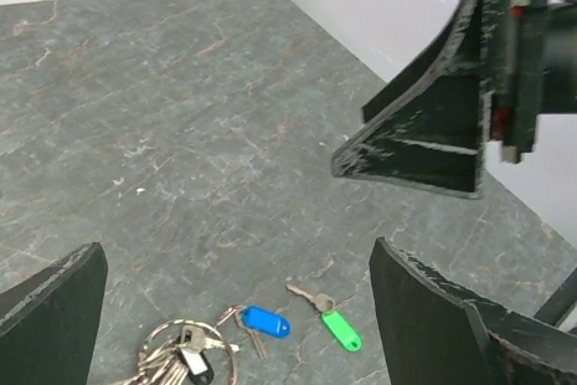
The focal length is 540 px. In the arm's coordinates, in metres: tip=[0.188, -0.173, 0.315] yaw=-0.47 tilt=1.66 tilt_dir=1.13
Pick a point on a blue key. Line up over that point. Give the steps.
Blue key: pixel (264, 321)
Where the gripper would land: below the picture
Gap right in the picture ≈ 0.116 m
Gap up in the picture ≈ 0.172 m
Picture right, in the arm's axes = (cos(yaw), sin(yaw)) = (cos(-0.47), sin(-0.47)) = (0.892, -0.453)
Picture up, in the arm's axes = (-sin(yaw), cos(yaw)) = (0.453, 0.892)
Move = gap right × picture right + gap up × picture up = 0.116 × (0.892, -0.453) + 0.172 × (0.453, 0.892) = (0.181, 0.101) m
Goal = tip + move = (0.188, -0.173) + (0.181, 0.101) = (0.369, -0.072) m
Distance to move = √(0.181² + 0.101²) = 0.207 m
Lined up already (within 0.02 m)? 0.207 ≥ 0.02, so no
